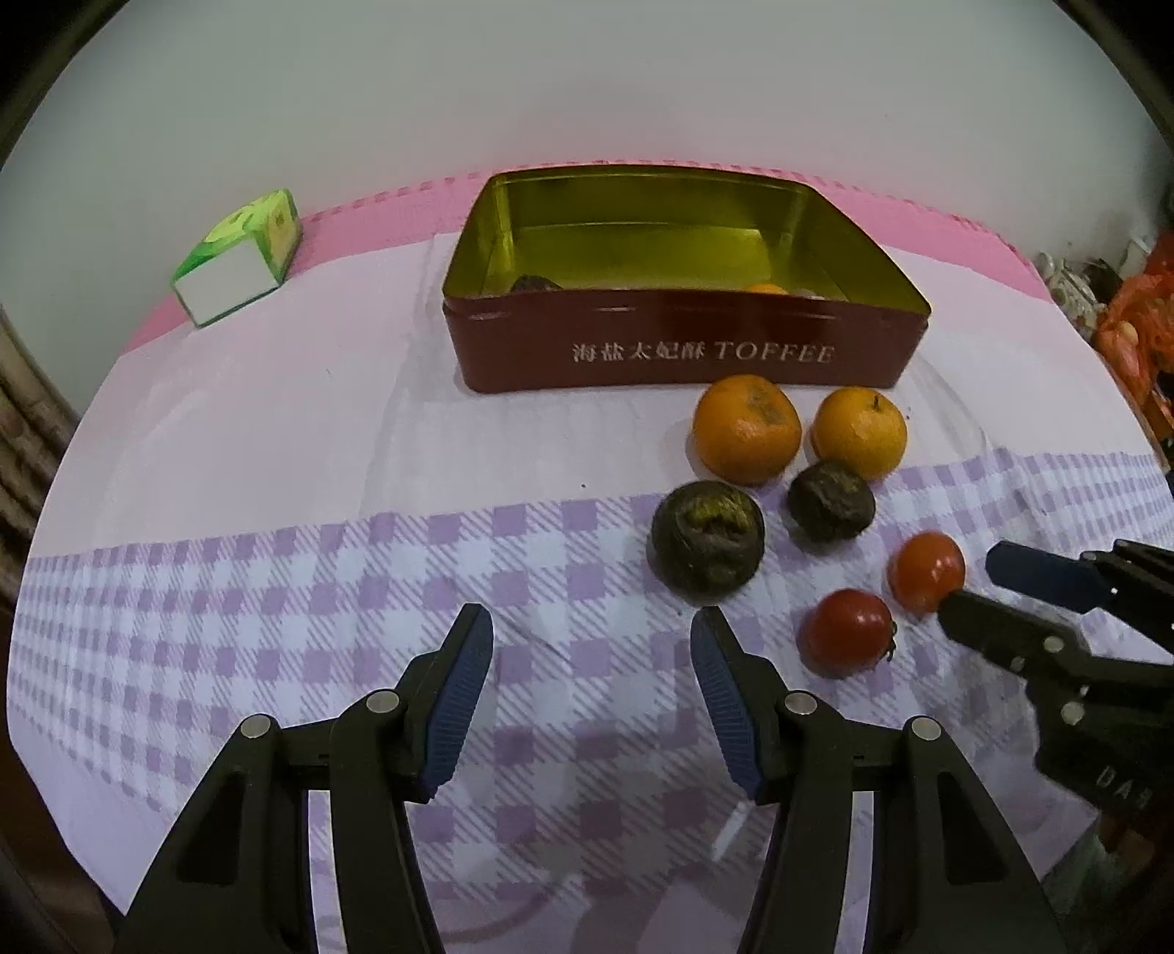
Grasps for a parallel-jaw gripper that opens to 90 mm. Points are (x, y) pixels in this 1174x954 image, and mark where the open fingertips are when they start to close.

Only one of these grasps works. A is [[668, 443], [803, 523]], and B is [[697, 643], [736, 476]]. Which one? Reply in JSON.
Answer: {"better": "B", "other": "misses"}

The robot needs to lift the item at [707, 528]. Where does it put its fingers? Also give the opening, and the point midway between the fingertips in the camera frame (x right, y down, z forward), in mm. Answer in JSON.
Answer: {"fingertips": [[626, 509], [781, 586]], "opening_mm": 62, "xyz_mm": [40, 18, 152]}

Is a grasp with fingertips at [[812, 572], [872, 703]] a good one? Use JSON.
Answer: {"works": true}

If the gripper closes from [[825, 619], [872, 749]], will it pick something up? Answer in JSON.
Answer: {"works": false, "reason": "finger_hits_object"}

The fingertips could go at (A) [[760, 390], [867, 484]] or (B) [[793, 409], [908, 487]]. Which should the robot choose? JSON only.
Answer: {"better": "B", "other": "slips"}

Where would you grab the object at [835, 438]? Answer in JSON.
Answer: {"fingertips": [[782, 420], [892, 517]]}

